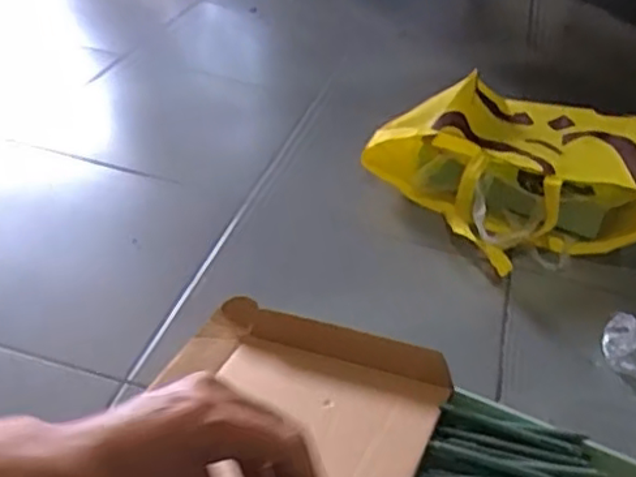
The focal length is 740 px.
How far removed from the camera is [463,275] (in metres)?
1.026

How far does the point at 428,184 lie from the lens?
1.191 m

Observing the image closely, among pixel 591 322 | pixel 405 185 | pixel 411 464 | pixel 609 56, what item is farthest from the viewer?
pixel 609 56

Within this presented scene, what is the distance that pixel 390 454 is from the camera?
711 millimetres

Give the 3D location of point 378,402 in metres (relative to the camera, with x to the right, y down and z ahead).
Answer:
(0.063, 0.169, 0.766)

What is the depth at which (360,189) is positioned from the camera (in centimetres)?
115.2

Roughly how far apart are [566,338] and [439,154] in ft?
1.102

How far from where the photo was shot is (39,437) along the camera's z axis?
0.347 metres

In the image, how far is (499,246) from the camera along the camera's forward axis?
1045mm

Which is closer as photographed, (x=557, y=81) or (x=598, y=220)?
(x=598, y=220)

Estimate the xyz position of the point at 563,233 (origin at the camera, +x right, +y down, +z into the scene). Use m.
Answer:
(0.369, -0.007, 1.115)

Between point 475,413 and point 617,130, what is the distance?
2.229ft

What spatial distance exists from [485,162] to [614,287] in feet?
0.850

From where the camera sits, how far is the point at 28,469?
332 mm

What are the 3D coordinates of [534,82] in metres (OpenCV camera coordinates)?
(0.564, -0.405, 1.927)

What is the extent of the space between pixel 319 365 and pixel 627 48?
1416mm

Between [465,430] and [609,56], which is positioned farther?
[609,56]

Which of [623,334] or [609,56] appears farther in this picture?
[609,56]

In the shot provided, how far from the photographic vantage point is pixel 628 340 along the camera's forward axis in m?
0.916

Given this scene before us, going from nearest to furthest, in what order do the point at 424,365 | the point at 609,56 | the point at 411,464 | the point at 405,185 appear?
the point at 411,464, the point at 424,365, the point at 405,185, the point at 609,56

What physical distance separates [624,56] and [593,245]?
936 mm

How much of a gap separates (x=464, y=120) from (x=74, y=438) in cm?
98.4

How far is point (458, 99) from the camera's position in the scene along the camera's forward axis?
1.300 m
